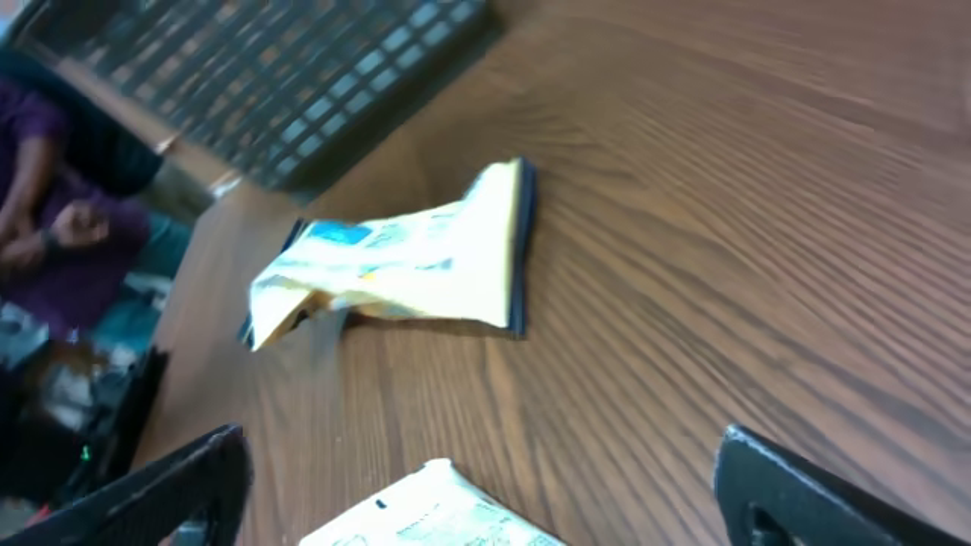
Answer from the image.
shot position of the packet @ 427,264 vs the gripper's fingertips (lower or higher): Higher.
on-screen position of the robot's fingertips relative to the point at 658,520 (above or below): Above.
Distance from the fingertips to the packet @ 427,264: 8 in.
